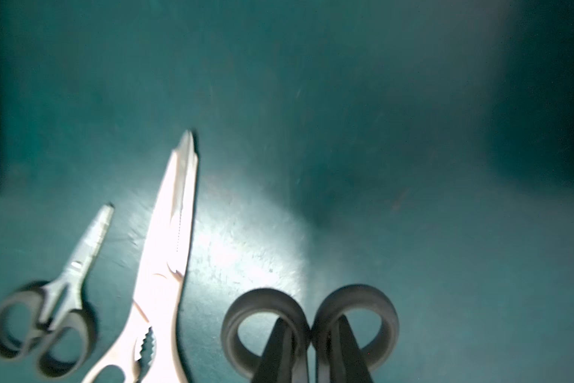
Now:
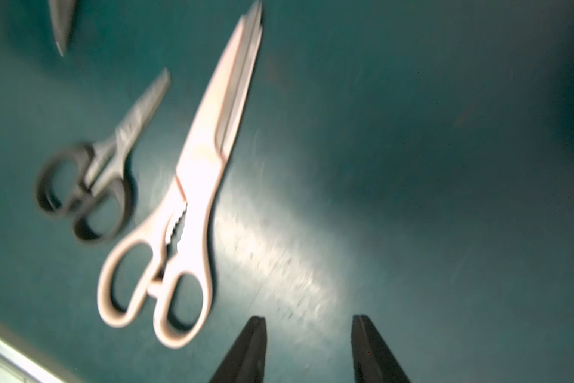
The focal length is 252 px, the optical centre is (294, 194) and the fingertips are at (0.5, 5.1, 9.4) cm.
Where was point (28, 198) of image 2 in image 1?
out of view
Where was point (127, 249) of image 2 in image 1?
[97, 375]
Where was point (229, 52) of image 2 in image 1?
[167, 183]
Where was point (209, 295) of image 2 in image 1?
out of view
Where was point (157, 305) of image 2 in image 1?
out of view
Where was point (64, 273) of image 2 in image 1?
out of view
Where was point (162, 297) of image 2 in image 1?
out of view
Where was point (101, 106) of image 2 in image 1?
[43, 245]
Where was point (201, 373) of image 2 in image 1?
out of view
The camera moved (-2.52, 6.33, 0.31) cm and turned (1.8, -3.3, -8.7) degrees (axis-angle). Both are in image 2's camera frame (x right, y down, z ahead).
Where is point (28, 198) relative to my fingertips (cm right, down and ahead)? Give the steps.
In image 1: out of view, so can't triangulate
Depth by eye ≈ 17.1 cm
Right of the camera ≈ -18.2 cm
Down from the camera ≈ 0.2 cm
From the fingertips = (right, down, depth) − fingertips = (-18.2, 0.2, 17.1) − (0.5, 5.1, 9.4) = (-18.7, -4.9, 7.7) cm
Would closing now pinch that exact spot? no
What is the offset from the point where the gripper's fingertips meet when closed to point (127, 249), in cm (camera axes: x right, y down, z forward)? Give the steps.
In image 1: (97, 375)
Lens distortion: small, but non-square pixels can throw off triangulation
Depth by eye ≈ 17.3 cm
Right of the camera ≈ -11.5 cm
Down from the camera ≈ 3.5 cm
From the fingertips = (right, down, depth) − fingertips = (-11.5, 3.5, 17.3) − (0.5, 5.1, 9.4) = (-12.0, -1.6, 7.9) cm
Would closing now pinch that exact spot? no
